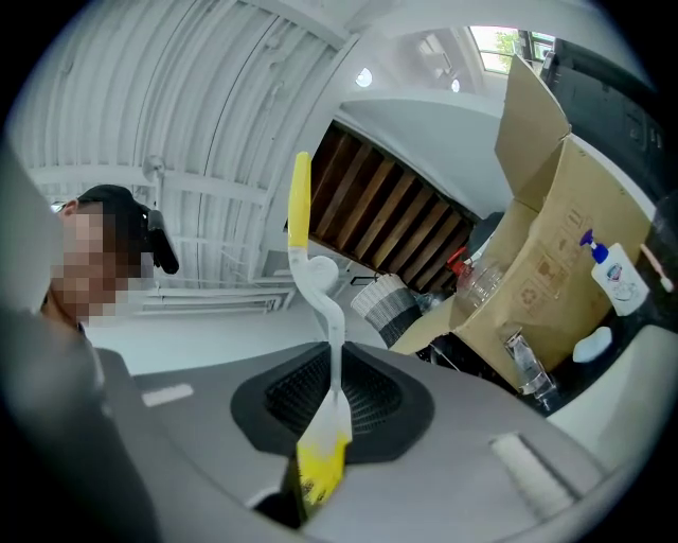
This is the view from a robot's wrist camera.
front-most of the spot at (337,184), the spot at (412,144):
the spot at (412,144)
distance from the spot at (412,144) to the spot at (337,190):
3.0 ft
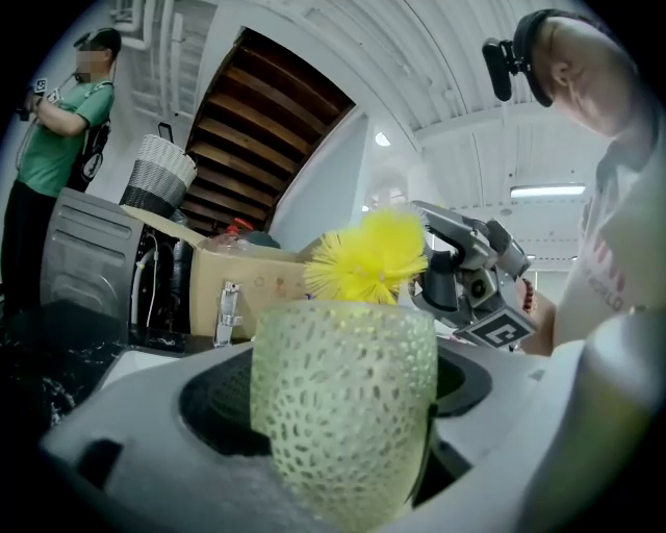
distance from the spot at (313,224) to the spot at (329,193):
1.0 ft
